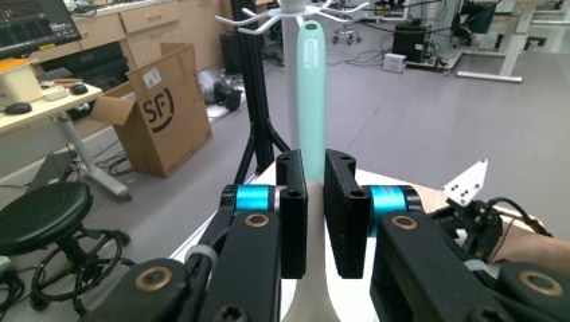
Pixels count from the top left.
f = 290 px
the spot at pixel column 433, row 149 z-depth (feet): 6.0
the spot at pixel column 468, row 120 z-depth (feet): 6.8
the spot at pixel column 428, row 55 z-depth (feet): 9.7
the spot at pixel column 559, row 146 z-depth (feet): 5.7
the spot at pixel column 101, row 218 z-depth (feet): 5.0
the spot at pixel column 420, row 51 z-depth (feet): 9.4
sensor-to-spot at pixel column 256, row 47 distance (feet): 4.4
